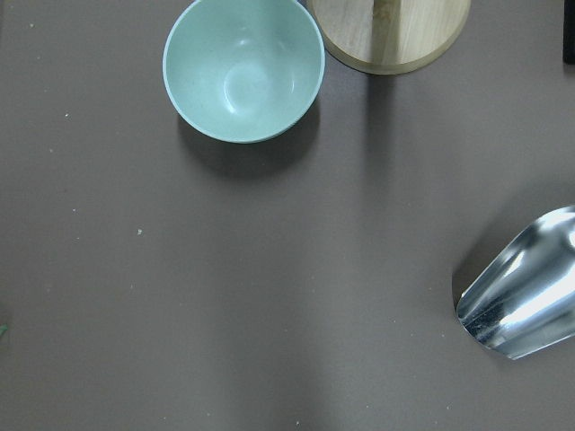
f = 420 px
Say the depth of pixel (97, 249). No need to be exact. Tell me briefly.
Roughly 40 cm from the viewpoint.

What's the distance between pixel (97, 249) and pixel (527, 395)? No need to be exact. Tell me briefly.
They're about 41 cm apart.

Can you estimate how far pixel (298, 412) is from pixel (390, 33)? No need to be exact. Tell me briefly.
35 cm or so.

